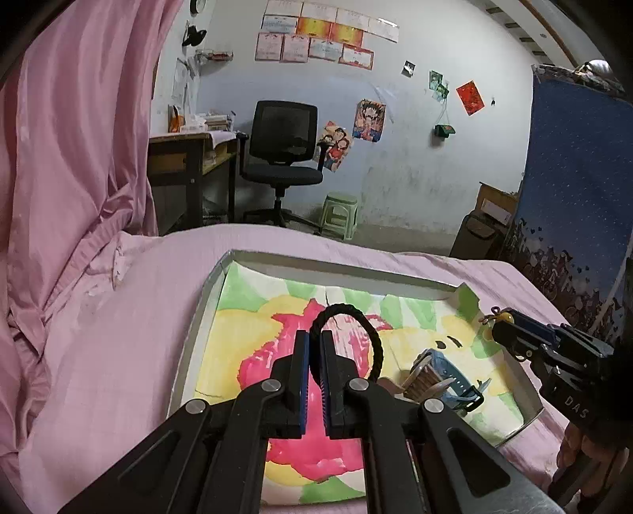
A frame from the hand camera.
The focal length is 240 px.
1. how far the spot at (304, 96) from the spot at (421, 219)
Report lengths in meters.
1.63 m
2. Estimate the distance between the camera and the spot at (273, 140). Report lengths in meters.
1.51 m
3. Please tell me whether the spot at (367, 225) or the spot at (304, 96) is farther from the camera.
the spot at (367, 225)
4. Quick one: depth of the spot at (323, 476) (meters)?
0.11 m
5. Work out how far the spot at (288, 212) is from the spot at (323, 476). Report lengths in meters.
1.81 m
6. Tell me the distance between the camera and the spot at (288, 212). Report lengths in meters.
1.81 m
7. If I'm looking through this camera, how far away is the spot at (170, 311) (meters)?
0.22 m
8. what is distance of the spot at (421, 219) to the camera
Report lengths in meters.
2.29 m
